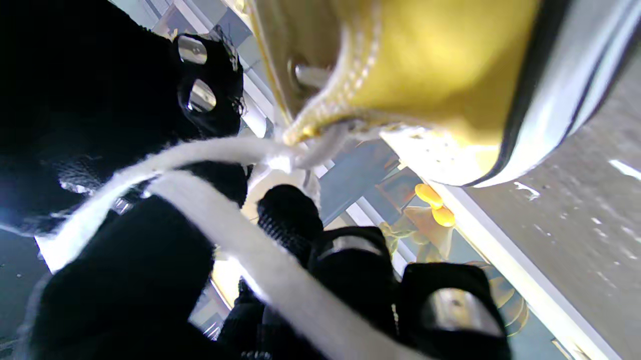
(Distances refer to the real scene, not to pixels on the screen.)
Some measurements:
line length pixel (131, 301) to pixel (581, 338): 19.9 inches
pixel (434, 253) distance from lens: 17.8 inches
range delta pixel (397, 204) minus pixel (131, 301): 16.8 inches
